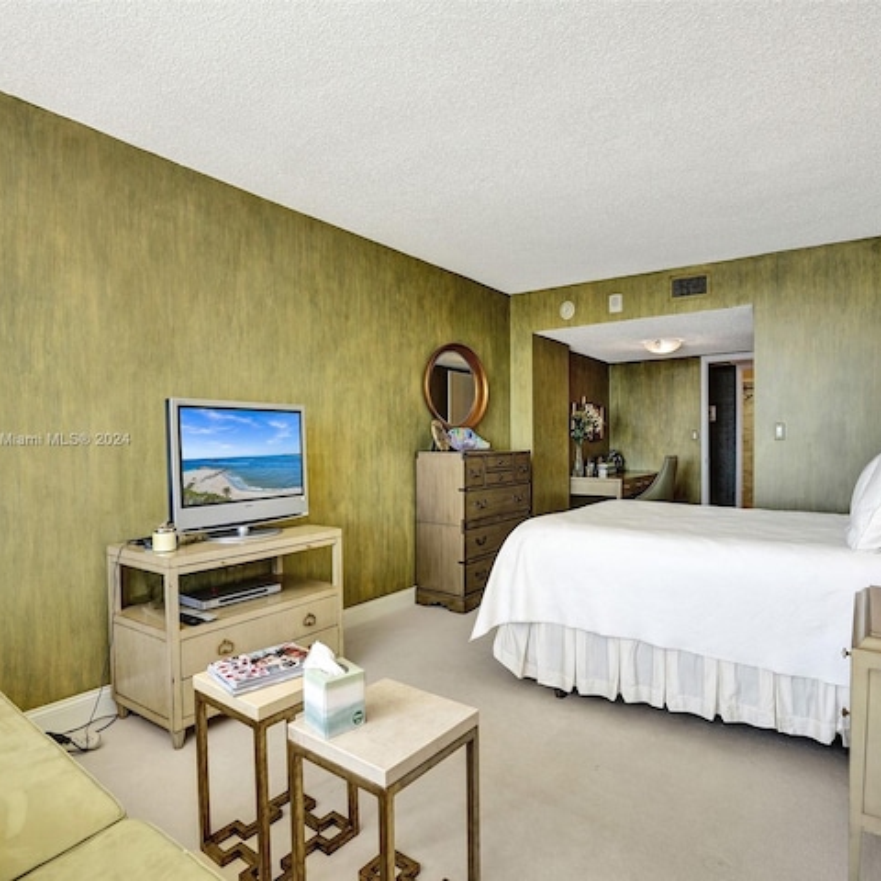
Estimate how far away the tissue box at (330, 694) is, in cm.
138.1
